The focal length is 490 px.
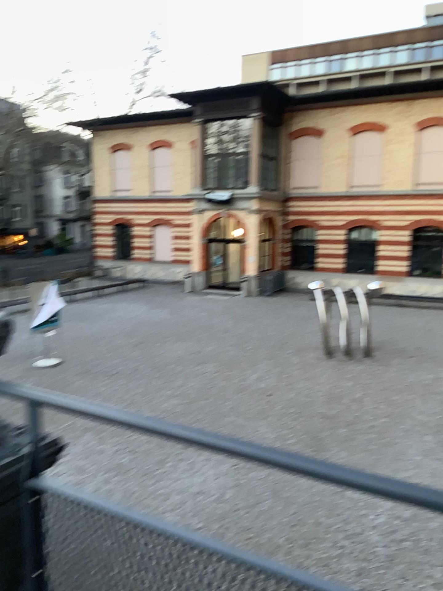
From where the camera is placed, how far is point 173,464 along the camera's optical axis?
1.01 metres

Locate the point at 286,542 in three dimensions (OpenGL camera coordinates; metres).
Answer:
(0.12, -0.46, -0.89)

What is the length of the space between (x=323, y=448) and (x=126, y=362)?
0.62 meters

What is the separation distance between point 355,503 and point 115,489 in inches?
22.4

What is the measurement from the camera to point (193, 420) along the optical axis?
3.16 feet

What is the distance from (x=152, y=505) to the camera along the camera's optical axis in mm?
1055

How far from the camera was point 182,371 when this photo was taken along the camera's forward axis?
1.19 metres

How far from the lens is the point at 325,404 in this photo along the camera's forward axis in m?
0.99

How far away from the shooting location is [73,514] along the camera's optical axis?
42.4 inches

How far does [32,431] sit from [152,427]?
59cm

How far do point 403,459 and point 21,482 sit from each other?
101 centimetres

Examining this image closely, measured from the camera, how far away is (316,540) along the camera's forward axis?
2.80ft

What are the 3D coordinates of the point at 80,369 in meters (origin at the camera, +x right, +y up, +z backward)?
(-0.36, -0.20, -1.24)

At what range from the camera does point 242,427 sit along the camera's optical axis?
93 centimetres

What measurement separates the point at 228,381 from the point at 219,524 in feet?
1.00

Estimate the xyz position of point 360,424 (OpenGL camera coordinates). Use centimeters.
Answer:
(26, -25, -90)

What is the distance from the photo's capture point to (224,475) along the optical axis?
96 cm
